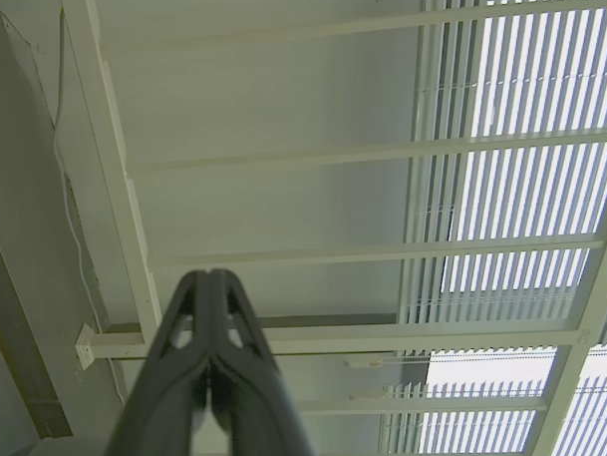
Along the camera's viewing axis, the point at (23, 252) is 74.9cm out.
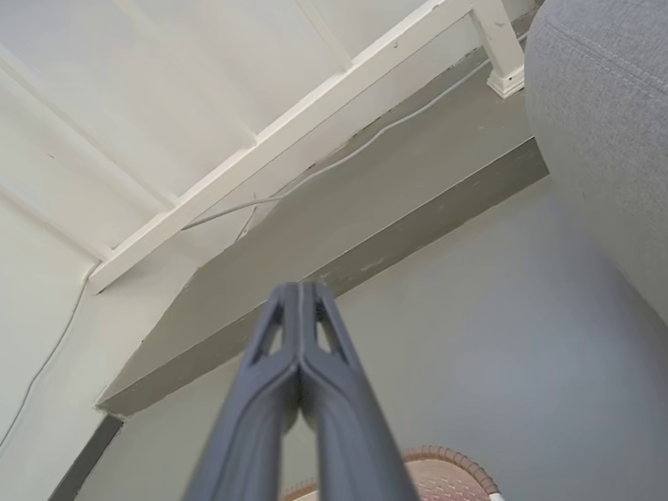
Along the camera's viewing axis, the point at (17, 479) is 82.9cm out.
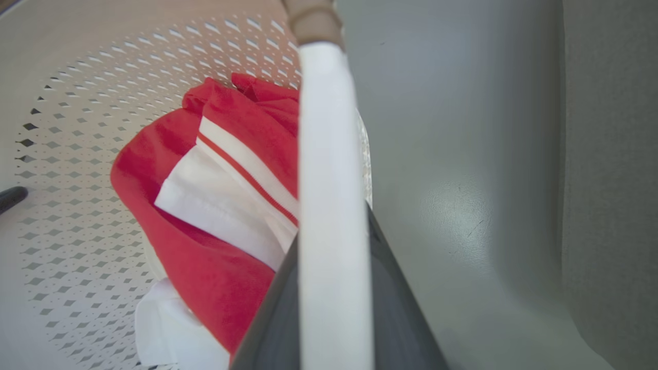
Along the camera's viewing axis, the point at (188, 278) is 14.2cm out.
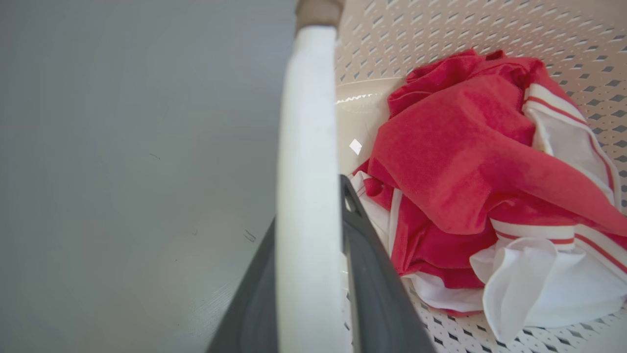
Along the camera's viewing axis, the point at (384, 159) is 16.3cm out.
